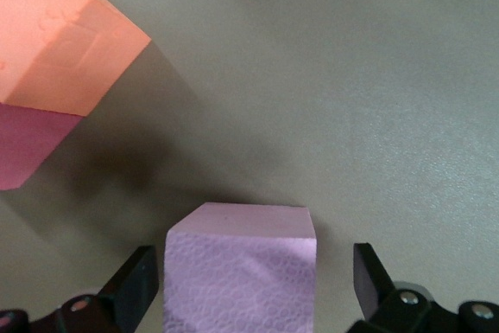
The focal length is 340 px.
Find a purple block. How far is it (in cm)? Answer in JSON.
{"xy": [240, 259], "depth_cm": 12.8}
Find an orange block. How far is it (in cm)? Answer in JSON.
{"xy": [67, 43], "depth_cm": 15.1}
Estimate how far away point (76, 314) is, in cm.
9.8
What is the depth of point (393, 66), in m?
0.192
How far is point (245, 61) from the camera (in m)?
0.197
